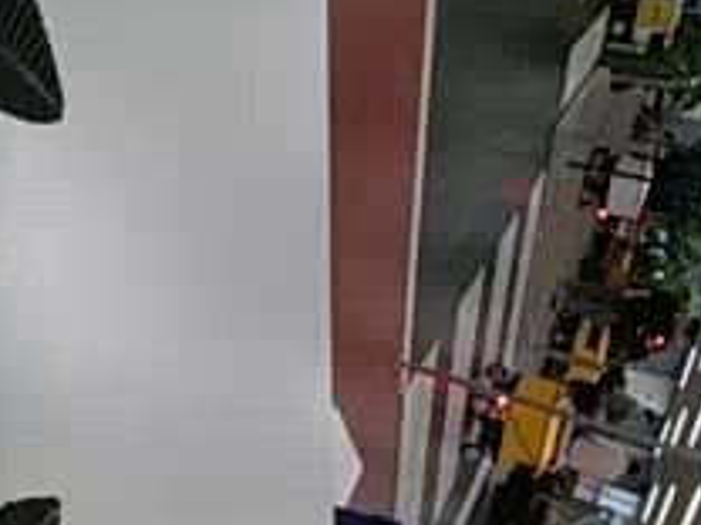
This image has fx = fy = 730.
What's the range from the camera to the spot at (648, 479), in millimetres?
Roughly 7979 millimetres from the viewpoint.
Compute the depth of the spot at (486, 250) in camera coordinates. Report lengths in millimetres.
4771 millimetres.
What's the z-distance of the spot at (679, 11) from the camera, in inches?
299.4 inches or so.
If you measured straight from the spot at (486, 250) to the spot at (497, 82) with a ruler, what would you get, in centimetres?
Best guess: 114.5 centimetres.
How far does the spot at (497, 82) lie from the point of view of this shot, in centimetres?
Around 409.2 centimetres.
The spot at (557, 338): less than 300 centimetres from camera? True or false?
false
